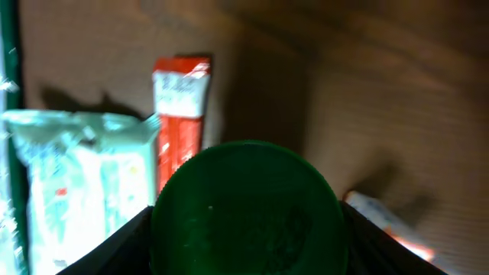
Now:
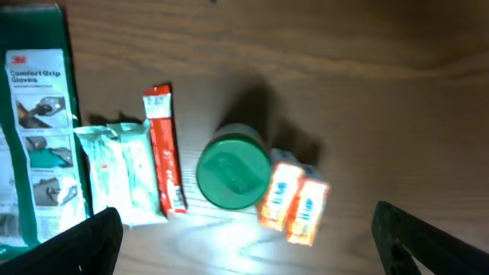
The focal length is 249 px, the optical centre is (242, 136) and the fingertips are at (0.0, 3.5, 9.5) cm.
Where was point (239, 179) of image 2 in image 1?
out of view
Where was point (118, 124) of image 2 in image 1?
[98, 116]
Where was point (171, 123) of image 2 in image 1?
[200, 128]
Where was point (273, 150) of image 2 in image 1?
[353, 196]
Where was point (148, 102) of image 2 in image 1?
[163, 84]
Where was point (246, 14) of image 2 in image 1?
out of view
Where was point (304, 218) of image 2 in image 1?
out of view
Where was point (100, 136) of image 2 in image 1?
[60, 135]
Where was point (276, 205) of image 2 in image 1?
out of view
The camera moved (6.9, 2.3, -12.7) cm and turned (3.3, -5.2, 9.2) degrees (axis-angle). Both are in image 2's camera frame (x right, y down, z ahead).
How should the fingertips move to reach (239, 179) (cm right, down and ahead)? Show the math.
In image 1: out of view, so can't triangulate
Estimated depth ~ 21.0 cm
Right of the camera = (x - centre x) * depth / focal length = (239 - 242) * 21.0 / 249 = -0.3 cm
Down from the camera = (y - centre y) * depth / focal length = (179 - 136) * 21.0 / 249 = 3.6 cm
Offset = (right, down, depth) - fingertips = (-0.3, 3.6, 21.0) - (0.0, 3.5, 9.5) = (-0.3, 0.1, 11.5) cm
Would the fingertips close on that exact spot? no
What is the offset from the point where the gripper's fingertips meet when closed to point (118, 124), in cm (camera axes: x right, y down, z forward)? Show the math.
In image 1: (98, 116)
Lens distortion: small
With the camera's turn undone = (98, 116) rotated by (-3.3, 5.2, -9.2) degrees = (127, 151)
Shift in y = 151 - 124 = 27 px
Pixels from centre = 151 - 136 = 15 px
Depth = (focal length * move down - pixels from centre * move ahead) / shift = (249 * 2.3 - 15 * (-12.7)) / 27 = (572.7 - (-190.5)) / 27 = 763.2 / 27 = 28.3 cm
Right of the camera = (x - centre x) * depth / focal length = (118 - 242) * 28.3 / 249 = -14.1 cm
Down from the camera = (y - centre y) * depth / focal length = (124 - 136) * 28.3 / 249 = -1.4 cm
Offset = (right, down, depth) - fingertips = (-14.1, -1.4, 28.3) - (0.0, 3.5, 9.5) = (-14.1, -4.9, 18.8) cm
Would the fingertips close on that exact spot? no
